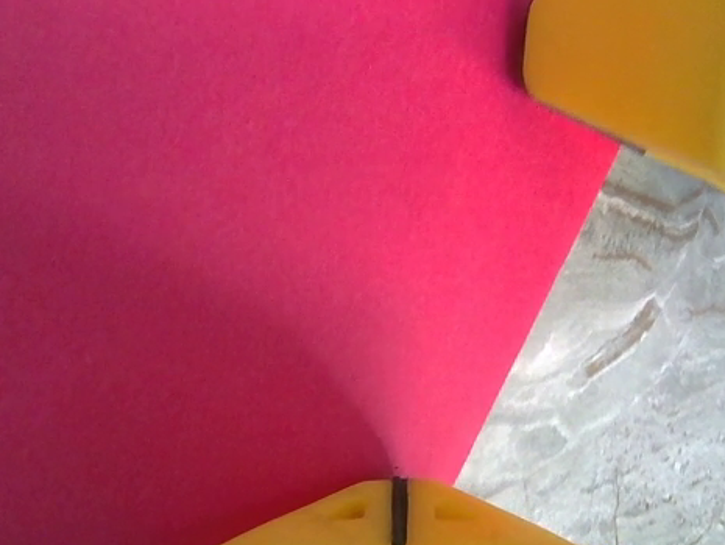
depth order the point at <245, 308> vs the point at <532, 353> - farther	point at <532, 353>
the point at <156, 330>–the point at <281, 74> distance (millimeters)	34
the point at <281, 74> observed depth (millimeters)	75
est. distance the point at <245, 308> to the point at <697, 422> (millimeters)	116
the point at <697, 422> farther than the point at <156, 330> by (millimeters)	66
